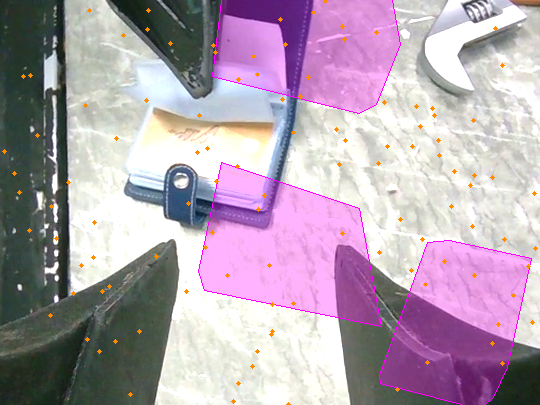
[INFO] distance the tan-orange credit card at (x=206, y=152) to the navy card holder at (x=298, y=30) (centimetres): 10.7
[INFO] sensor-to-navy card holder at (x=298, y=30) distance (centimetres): 31.8
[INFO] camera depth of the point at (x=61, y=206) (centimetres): 33.3
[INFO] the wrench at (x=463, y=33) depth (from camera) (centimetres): 29.7
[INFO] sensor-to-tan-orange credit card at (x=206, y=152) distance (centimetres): 30.3
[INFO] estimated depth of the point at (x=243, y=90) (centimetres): 28.1
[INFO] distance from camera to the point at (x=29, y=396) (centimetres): 6.0
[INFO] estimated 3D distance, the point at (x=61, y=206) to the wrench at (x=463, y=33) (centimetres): 29.8
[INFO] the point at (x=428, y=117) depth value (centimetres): 30.5
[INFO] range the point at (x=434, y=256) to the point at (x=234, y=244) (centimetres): 12.6
